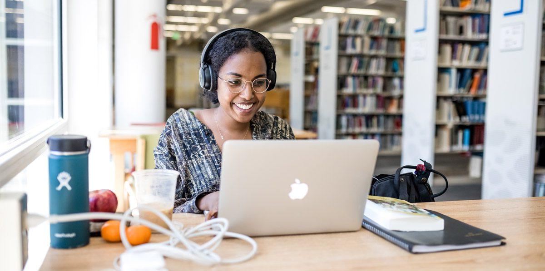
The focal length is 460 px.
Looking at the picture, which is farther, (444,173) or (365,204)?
(444,173)

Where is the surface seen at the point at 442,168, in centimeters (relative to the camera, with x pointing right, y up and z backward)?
(220, -42, -594)

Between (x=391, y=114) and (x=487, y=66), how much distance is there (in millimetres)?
2040

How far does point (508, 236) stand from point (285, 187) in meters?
0.56

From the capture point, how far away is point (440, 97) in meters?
5.18

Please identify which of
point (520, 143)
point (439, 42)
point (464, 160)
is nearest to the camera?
point (520, 143)

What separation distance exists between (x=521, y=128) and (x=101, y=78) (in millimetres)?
3504

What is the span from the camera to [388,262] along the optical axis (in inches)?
35.3

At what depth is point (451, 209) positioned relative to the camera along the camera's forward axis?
1341 mm

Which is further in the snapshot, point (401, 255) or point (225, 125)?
point (225, 125)

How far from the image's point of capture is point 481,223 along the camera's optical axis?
120 centimetres

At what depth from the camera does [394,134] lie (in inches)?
283

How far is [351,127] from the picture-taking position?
679cm

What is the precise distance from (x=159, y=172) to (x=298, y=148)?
33 cm

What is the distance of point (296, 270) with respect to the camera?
0.84 meters

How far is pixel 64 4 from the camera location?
3170 mm

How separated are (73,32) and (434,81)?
334 cm

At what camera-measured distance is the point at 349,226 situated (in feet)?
3.52

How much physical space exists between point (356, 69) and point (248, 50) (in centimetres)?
527

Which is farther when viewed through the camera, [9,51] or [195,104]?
[195,104]

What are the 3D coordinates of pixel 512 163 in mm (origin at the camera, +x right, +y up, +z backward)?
(2001, -234, -3809)

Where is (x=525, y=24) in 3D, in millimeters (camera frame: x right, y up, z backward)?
(2026, 887, -3662)

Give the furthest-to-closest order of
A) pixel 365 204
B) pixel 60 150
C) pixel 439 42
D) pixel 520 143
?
1. pixel 439 42
2. pixel 520 143
3. pixel 365 204
4. pixel 60 150
